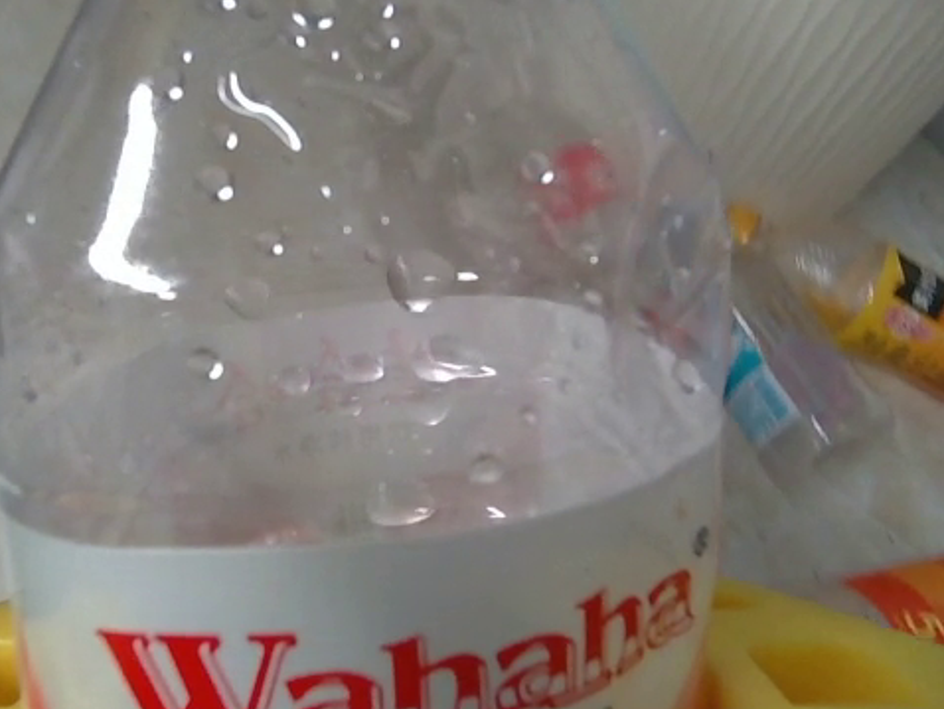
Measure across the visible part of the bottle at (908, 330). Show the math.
Real size ≈ 5.4 cm
Endpoints: (889, 367), (939, 275)
Size in the image = √((939 − 889)² + (367 − 275)²) = 105 px
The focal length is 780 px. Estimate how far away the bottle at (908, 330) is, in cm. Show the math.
Depth = focal length × real size ÷ size in the image = 780 × 5.4 ÷ 105 = 40.1 cm
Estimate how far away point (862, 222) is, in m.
0.517
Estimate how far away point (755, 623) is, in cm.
7.3
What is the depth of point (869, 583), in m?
0.305
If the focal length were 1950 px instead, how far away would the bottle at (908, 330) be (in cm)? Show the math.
Depth = focal length × real size ÷ size in the image = 1950 × 5.4 ÷ 105 = 100.3 cm
